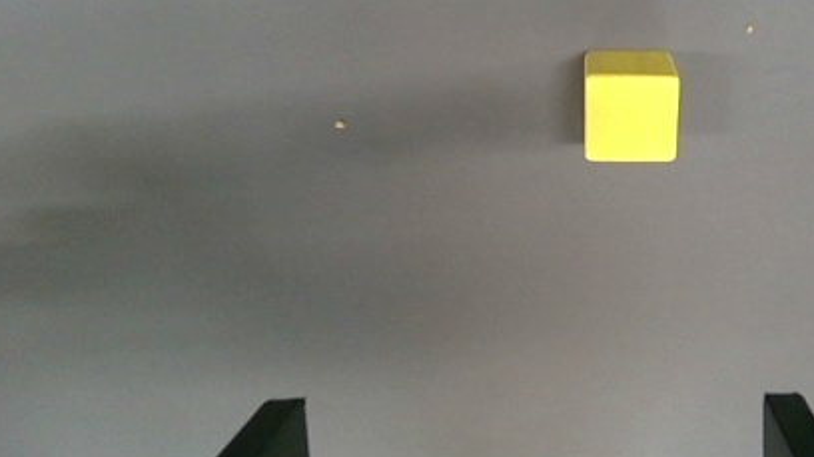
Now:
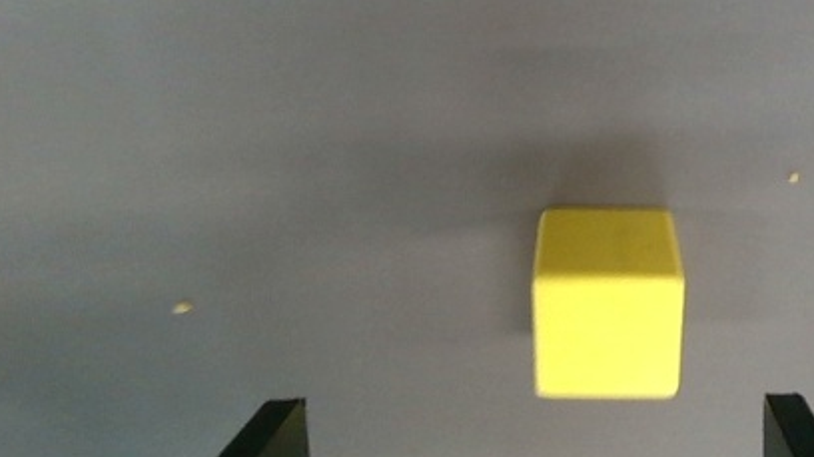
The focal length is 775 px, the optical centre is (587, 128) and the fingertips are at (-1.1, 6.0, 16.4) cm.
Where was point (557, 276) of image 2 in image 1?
[600, 74]
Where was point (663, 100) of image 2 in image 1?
out of view
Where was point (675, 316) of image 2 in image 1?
[674, 102]
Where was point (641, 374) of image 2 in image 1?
[652, 145]
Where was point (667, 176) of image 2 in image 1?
[665, 29]
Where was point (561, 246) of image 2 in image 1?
[600, 63]
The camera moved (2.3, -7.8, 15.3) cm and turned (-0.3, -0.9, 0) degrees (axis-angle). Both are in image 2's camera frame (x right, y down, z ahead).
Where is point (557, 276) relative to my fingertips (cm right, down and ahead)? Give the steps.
In image 1: (600, 74)
Lens distortion: small
Corrected for the turn = (600, 74) rotated by (0.3, 0.9, 0) degrees = (612, 70)
Shift in y = 70 − 276 = -206 px
Pixels from centre = 70 − 128 = -58 px
Depth = (focal length × move down − pixels from centre × move ahead) ÷ shift = (775 × (-7.8) − (-58) × 15.3) ÷ (-206) = (-6045 − (-887.4)) ÷ (-206) = -5157.6 ÷ (-206) = 25.0 cm
Right of the camera = (x − centre x) × depth ÷ focal length = (557 − 587) × 25.0 ÷ 775 = -1.0 cm
Down from the camera = (y − centre y) × depth ÷ focal length = (276 − 128) × 25.0 ÷ 775 = 4.8 cm
Offset = (right, down, depth) − fingertips = (-1.0, 4.8, 25.0) − (-1.1, 6.0, 16.4) = (0.1, -1.2, 8.6) cm
Between the fingers? no
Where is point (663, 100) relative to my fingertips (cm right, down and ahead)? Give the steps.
In image 1: out of view, so can't triangulate
Estimated depth ≈ 27.7 cm
Right of the camera = (x − centre x) × depth ÷ focal length = (663 − 587) × 27.7 ÷ 775 = 2.7 cm
Down from the camera = (y − centre y) × depth ÷ focal length = (100 − 128) × 27.7 ÷ 775 = -1.0 cm
Offset = (right, down, depth) − fingertips = (2.7, -1.0, 27.7) − (-1.1, 6.0, 16.4) = (3.8, -7.0, 11.3) cm
Between the fingers? no
